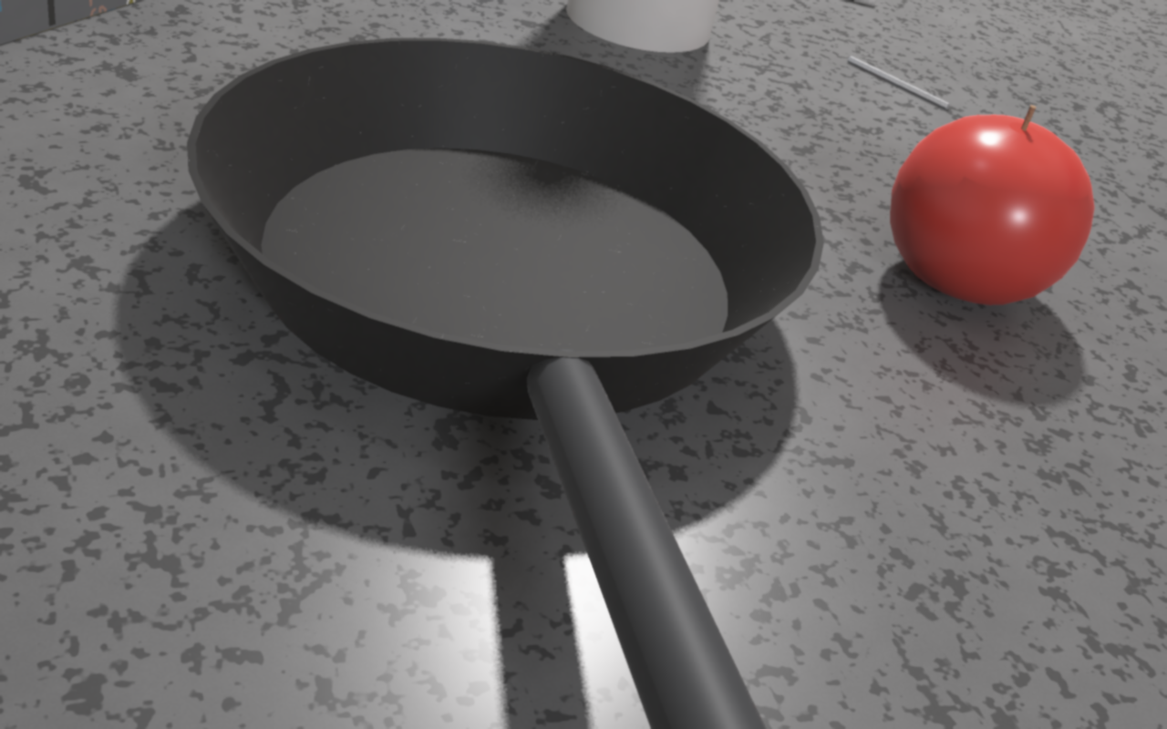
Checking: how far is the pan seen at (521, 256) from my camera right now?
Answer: Around 507 mm.
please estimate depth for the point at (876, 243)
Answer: Roughly 580 mm.
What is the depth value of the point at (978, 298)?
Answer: Estimated at 529 mm.
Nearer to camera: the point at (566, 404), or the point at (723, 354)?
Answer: The point at (566, 404) is nearer.
